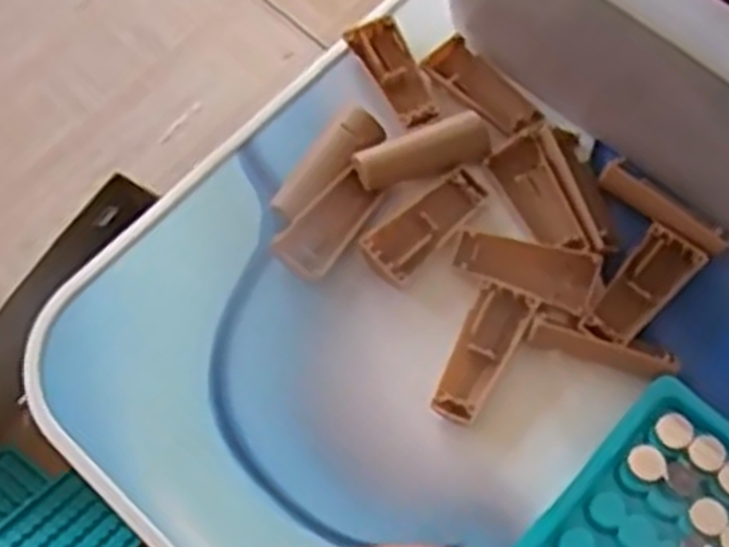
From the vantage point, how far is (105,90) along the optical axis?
1.058 metres

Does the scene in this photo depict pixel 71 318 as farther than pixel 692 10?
Yes

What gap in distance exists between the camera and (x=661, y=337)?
0.352 m

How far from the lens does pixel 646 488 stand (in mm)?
327

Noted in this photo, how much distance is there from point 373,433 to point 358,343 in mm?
32

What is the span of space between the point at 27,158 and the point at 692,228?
81.7 cm

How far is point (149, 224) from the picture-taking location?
0.377m

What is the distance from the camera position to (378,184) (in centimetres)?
37.4

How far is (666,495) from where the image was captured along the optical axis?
326mm

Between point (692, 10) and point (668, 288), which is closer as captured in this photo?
point (692, 10)

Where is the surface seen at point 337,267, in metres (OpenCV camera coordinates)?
(-0.010, -0.002, 0.366)

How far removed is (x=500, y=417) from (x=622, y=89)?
0.417 ft

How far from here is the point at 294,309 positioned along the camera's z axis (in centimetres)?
36.2

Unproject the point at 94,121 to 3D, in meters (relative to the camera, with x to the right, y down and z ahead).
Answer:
(-0.279, -0.157, 1.053)

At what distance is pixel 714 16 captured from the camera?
0.883 feet

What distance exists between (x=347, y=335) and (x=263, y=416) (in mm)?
41

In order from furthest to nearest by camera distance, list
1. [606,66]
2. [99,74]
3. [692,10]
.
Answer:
1. [99,74]
2. [606,66]
3. [692,10]

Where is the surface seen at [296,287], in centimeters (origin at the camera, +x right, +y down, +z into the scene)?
(-2.4, 0.5, 36.4)

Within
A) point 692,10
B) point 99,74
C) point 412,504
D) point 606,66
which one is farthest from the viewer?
point 99,74

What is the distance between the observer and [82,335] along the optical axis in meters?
0.368

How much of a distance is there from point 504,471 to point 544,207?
99 mm

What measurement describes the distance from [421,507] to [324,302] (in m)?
0.079
